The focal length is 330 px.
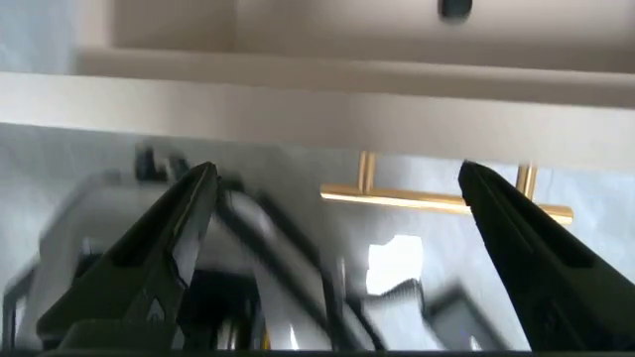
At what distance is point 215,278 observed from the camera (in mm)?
473

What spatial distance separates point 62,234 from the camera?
47.9cm

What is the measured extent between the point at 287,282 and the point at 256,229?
7.6cm

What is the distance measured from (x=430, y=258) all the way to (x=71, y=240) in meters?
0.591

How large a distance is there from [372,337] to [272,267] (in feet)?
0.709

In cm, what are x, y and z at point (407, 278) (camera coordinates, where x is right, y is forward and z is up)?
(17.6, 62.5, -19.4)

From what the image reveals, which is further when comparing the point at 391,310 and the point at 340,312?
the point at 391,310

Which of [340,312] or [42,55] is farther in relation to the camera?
[42,55]

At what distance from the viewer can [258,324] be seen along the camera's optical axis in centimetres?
49.5

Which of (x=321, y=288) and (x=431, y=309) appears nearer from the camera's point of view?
(x=321, y=288)

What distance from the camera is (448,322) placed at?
61.9cm

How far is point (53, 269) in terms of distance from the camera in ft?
1.566

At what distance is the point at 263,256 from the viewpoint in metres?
0.402

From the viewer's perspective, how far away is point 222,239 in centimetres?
45.0

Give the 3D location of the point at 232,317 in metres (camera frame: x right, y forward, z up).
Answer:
(-0.126, 0.490, -0.213)

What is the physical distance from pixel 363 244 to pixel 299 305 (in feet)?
0.815

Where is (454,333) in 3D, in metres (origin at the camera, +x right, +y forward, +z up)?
(0.268, 0.621, -0.301)

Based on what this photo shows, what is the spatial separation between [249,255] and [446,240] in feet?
1.224

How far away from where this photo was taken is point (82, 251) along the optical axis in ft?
1.553

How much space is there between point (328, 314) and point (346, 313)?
0.068 metres

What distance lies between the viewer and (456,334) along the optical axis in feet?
2.037
